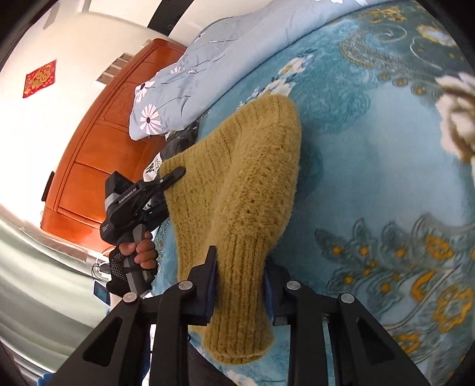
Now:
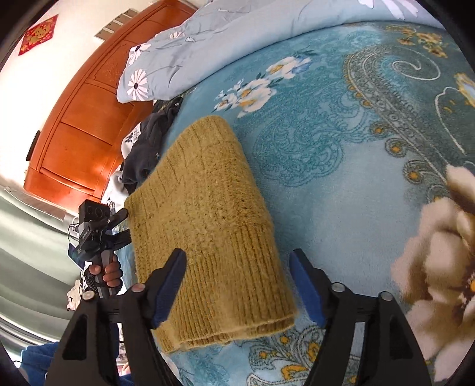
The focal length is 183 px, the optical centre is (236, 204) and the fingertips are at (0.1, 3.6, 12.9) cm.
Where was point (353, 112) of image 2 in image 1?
[362, 74]
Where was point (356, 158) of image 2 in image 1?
[378, 96]
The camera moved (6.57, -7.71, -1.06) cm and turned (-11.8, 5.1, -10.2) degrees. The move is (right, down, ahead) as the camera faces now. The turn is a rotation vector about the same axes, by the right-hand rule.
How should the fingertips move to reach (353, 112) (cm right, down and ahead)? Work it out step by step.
Same point in image 1: (362, 74)
Lens distortion: too large to triangulate
Estimated depth ≈ 14.1 cm
Right of the camera ≈ 12.0 cm
Down from the camera ≈ -9.4 cm
Offset = (right, down, depth) − fingertips = (12.0, -9.4, 14.1) − (0.1, 3.6, 12.9) = (11.9, -13.0, 1.2) cm
Between the fingers? no
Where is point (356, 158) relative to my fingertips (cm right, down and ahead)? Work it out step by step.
Same point in image 1: (378, 96)
Lens distortion: too large to triangulate
Estimated depth ≈ 13.0 cm
Right of the camera ≈ 10.4 cm
Down from the camera ≈ -4.0 cm
Offset = (right, down, depth) − fingertips = (10.4, -4.0, 13.0) − (0.1, 3.6, 12.9) = (10.3, -7.6, 0.1) cm
Between the fingers? no
